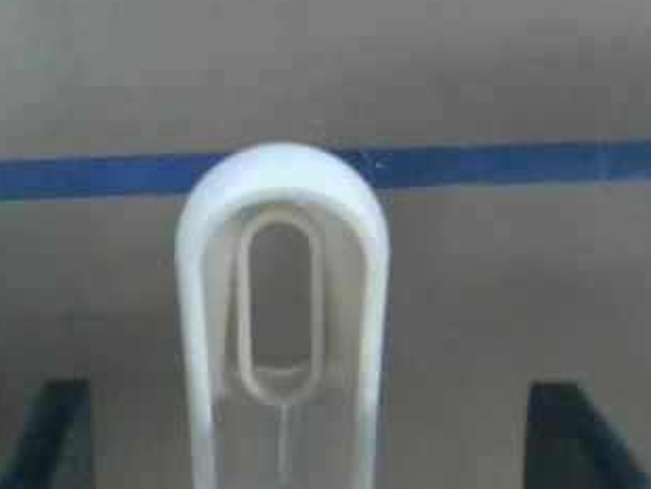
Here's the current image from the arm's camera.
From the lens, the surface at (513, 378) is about 24.7 cm away.
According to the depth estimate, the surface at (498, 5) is 22.6 cm from the camera.
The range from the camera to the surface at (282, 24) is 22.4 cm.
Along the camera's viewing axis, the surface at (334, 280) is 23.3 cm out.
